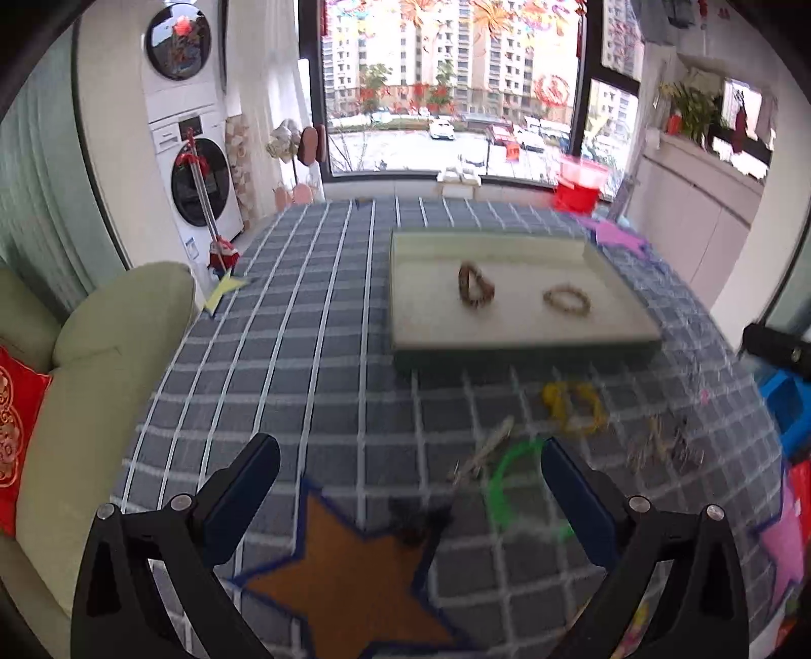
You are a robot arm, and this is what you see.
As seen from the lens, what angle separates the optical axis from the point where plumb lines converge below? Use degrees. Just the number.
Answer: 46
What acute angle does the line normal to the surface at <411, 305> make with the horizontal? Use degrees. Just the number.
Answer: 89
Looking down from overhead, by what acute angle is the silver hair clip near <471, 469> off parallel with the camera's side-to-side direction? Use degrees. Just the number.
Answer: 40
